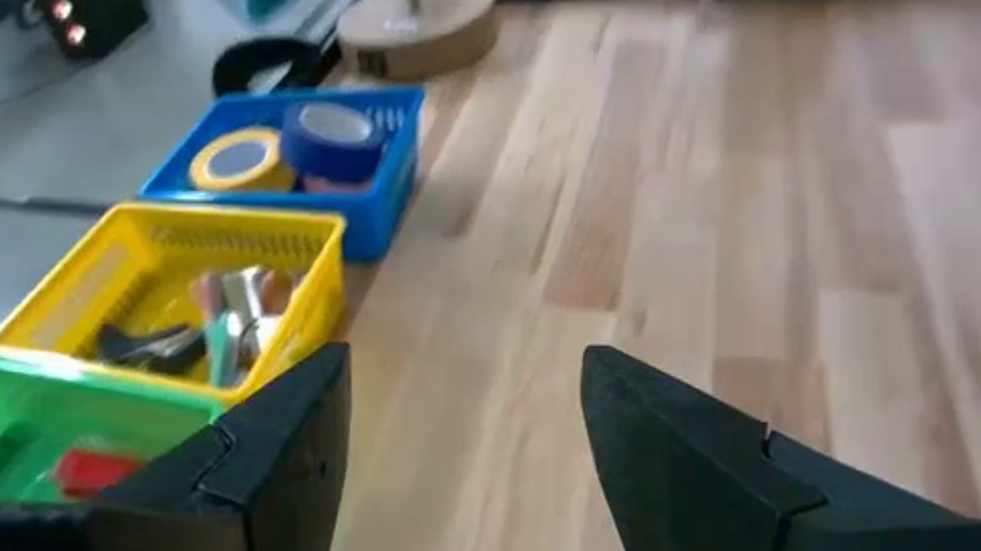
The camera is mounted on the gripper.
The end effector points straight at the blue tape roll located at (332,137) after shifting 6 centimeters left and 0 centimeters up.
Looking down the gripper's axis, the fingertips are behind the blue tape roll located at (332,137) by 29 centimeters.
